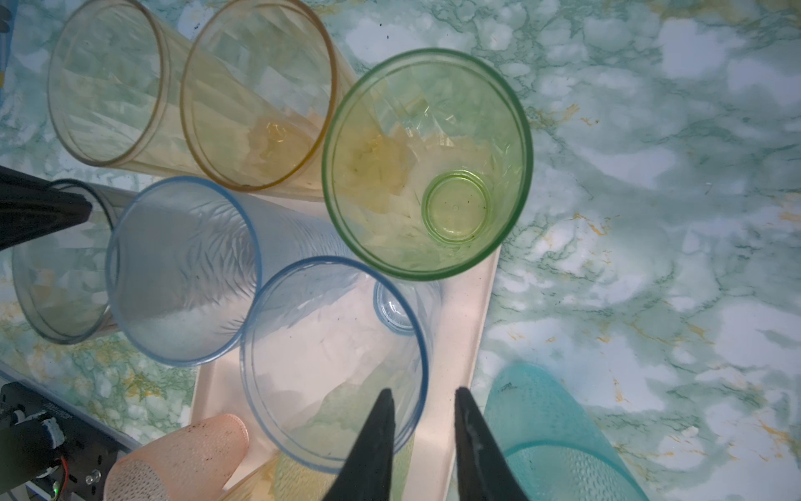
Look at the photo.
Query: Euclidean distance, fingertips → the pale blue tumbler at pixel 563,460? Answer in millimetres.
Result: 79 millimetres
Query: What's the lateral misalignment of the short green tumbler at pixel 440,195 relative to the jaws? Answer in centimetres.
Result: Right: 2.0 centimetres
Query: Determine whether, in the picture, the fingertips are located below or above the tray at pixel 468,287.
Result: Below
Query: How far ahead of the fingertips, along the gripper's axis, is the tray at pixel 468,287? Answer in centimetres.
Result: 14.0 centimetres
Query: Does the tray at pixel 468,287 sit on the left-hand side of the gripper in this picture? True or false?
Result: False
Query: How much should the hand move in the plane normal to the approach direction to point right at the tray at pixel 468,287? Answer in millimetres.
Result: Right: 44 millimetres and down: 52 millimetres
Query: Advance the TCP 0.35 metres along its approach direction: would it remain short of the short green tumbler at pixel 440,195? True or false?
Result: False
